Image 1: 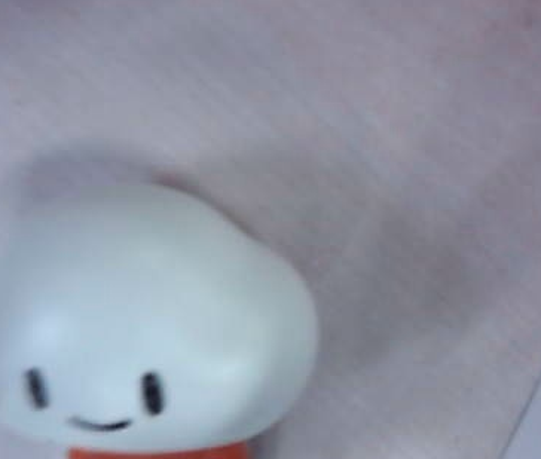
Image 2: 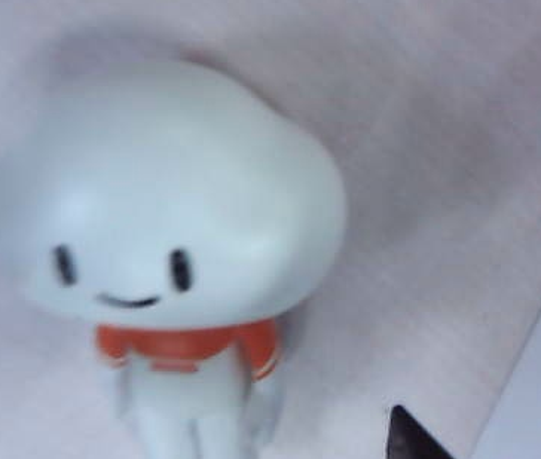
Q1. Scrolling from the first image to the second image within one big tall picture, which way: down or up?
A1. down

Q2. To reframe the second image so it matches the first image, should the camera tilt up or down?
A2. up

